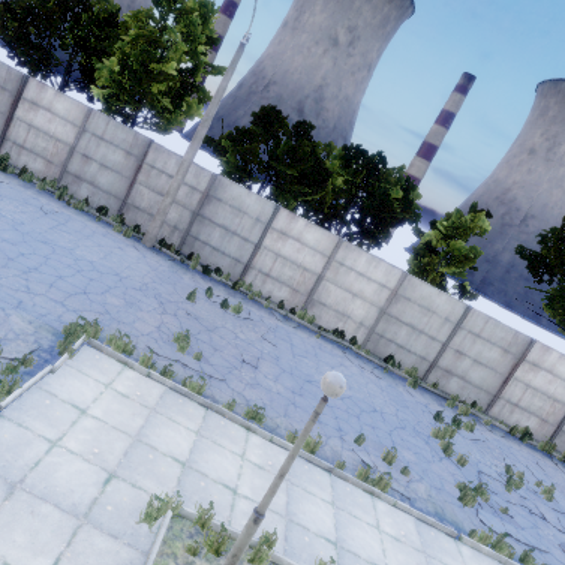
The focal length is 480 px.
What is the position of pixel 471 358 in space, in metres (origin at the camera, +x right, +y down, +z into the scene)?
(7.72, 3.02, 20.42)

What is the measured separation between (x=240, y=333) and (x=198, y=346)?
127 inches

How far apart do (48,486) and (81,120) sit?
1605 cm

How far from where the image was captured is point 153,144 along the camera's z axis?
61.6 ft

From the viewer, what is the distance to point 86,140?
1907 cm

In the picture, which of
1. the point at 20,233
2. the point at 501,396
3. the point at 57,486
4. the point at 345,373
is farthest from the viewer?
the point at 501,396

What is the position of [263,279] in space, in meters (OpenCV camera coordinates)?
(-0.84, -0.21, 20.12)

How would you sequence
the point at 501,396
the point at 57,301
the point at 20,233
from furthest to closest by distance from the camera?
the point at 501,396 > the point at 20,233 > the point at 57,301

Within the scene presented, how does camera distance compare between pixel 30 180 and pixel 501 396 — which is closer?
pixel 30 180

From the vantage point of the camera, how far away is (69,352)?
9502 millimetres

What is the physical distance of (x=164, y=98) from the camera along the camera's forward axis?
2067 centimetres

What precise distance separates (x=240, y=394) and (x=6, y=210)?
974cm

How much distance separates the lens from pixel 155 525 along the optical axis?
731 cm

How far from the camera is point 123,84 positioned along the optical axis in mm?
19220

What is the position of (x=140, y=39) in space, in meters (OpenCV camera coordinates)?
(-6.01, -10.25, 19.00)

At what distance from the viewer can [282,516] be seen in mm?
8908

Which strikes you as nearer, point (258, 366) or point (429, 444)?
point (258, 366)

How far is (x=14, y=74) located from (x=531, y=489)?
23.9 meters

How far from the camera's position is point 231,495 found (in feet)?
28.6

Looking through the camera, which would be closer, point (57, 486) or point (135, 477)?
point (57, 486)

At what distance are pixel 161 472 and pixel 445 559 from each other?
19.9 feet

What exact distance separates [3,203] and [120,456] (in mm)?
11175

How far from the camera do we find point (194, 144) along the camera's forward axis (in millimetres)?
17621
